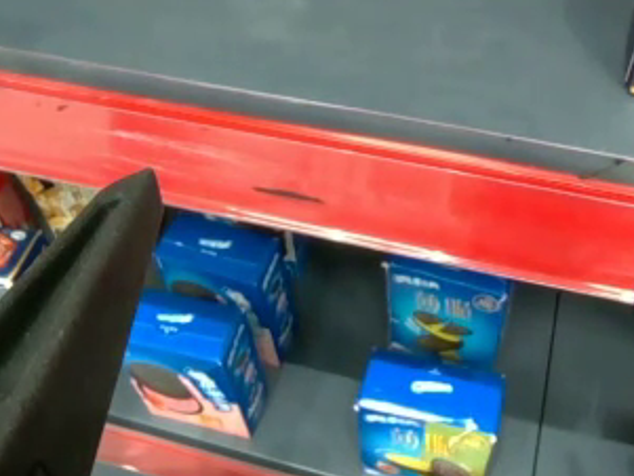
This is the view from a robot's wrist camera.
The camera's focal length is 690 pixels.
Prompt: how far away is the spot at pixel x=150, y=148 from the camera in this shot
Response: That's 267 millimeters.

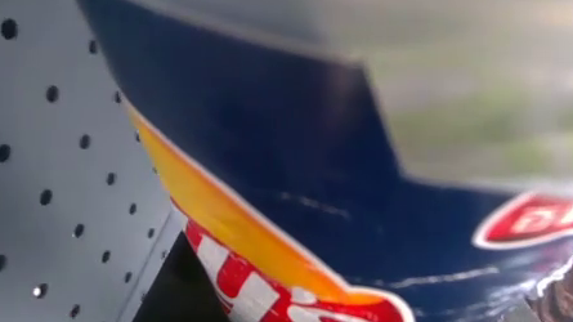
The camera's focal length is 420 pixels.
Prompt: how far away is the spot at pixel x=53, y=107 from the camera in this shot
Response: That's 135 millimeters.

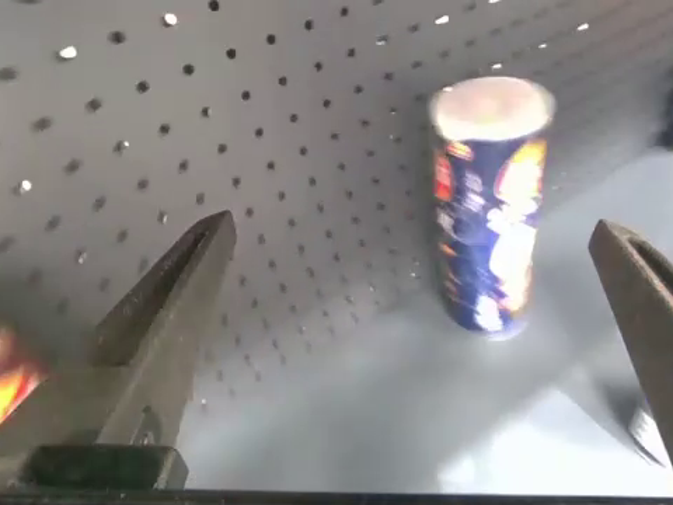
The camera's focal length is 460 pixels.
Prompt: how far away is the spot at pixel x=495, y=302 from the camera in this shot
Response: That's 369 millimeters.

